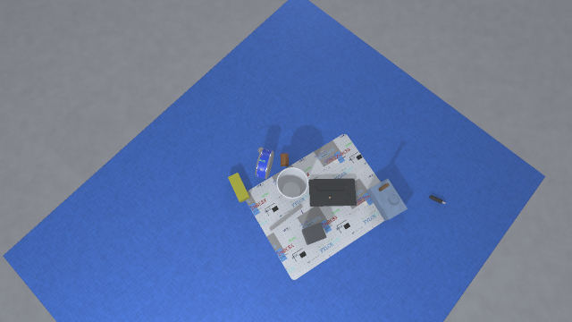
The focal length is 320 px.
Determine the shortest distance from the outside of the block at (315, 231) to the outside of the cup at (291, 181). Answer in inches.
about 3.2 inches

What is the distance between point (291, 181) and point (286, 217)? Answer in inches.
about 4.3 inches

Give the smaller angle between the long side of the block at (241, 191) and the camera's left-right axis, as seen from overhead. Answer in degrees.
about 63°

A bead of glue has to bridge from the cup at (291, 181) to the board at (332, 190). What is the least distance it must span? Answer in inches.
about 0.9 inches

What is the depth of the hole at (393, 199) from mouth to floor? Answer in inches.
about 0.2 inches

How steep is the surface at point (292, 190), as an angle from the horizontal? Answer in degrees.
about 0°

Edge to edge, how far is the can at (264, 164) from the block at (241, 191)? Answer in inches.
about 1.7 inches

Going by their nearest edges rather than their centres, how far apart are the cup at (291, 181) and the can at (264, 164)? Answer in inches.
about 1.6 inches

